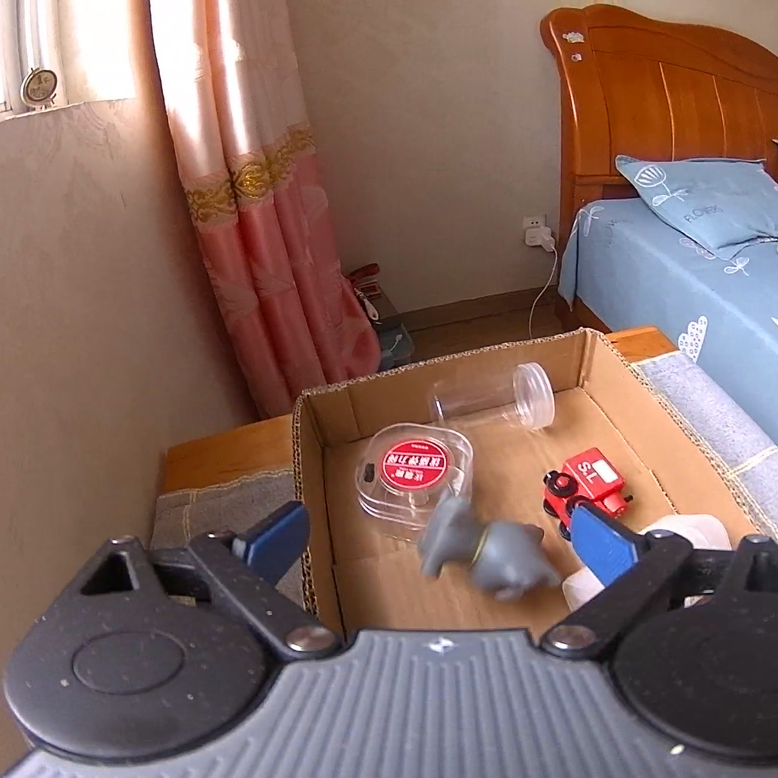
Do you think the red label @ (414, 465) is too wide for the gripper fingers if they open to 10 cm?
No.
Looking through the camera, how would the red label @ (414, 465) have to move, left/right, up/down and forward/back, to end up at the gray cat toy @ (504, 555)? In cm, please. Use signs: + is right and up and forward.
(5.1, -4.0, -6.4)
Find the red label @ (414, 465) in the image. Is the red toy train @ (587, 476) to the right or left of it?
right
